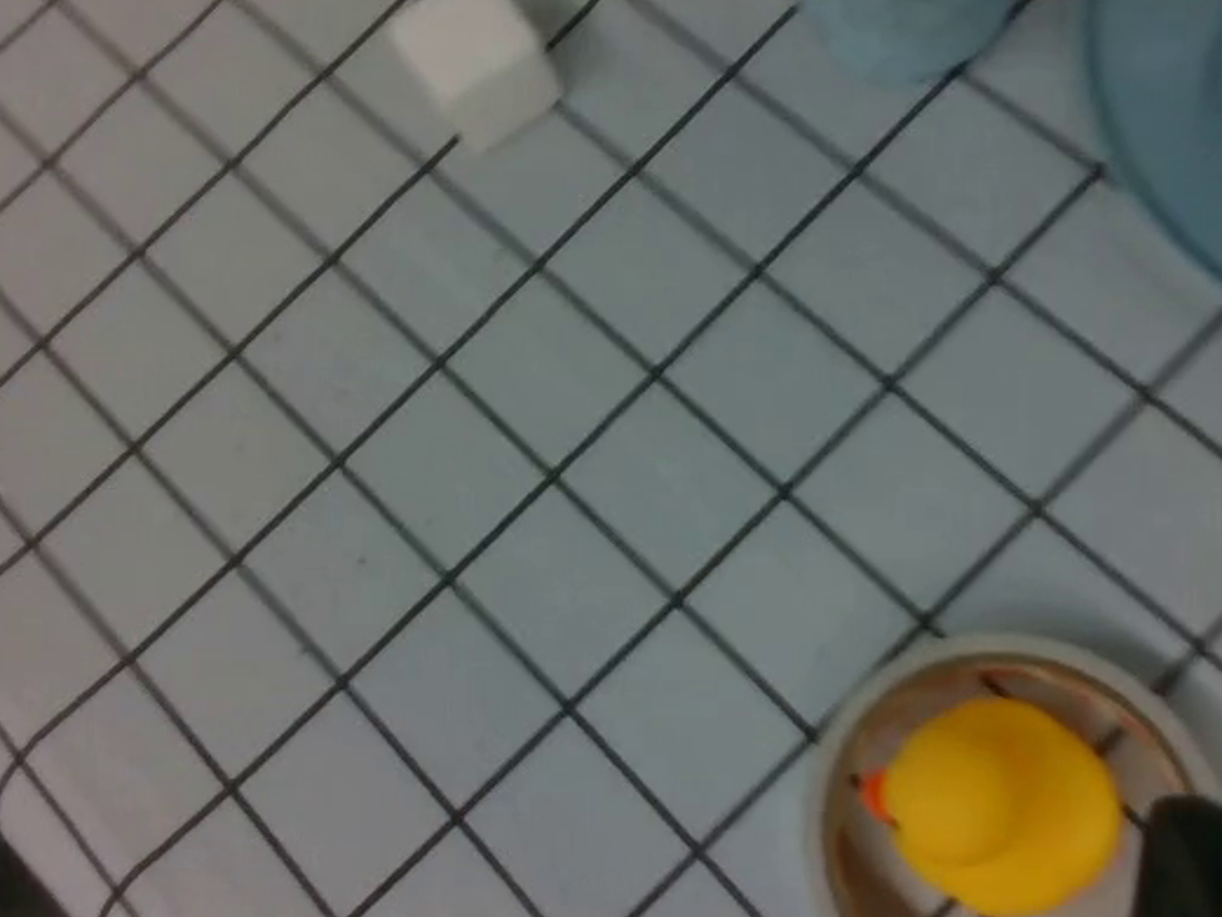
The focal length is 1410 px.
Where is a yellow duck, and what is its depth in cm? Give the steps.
Location: (1000, 803)
Endpoints: (913, 870), (1089, 744)
Span in the image = √((1089 − 913)² + (870 − 744)²) = 216 px
Physical span ≈ 5.1 cm
Depth = focal length × physical span / span in the image = 1410 × 5.1 / 216 = 33.3 cm
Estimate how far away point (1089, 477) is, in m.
0.356
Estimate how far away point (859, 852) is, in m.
0.348
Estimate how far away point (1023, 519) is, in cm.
35.6
